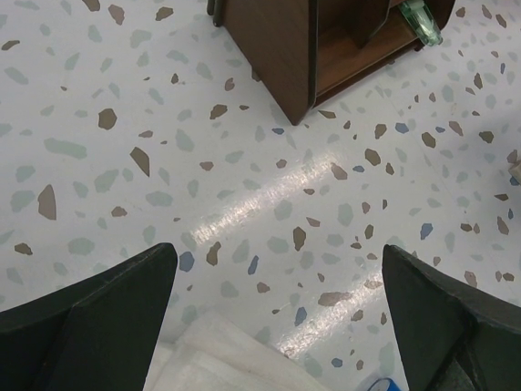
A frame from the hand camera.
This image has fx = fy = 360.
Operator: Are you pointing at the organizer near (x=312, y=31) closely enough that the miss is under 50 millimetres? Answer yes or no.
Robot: yes
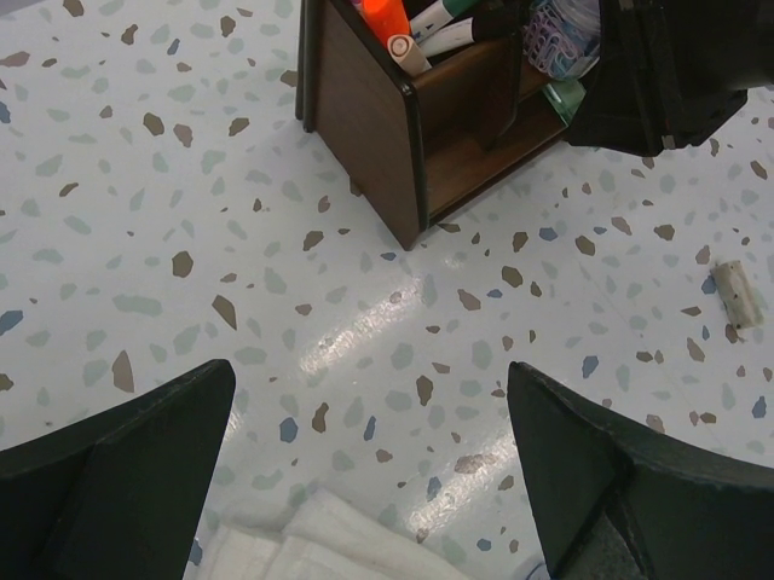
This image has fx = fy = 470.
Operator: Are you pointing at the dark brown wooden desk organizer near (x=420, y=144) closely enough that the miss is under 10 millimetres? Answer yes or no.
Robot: no
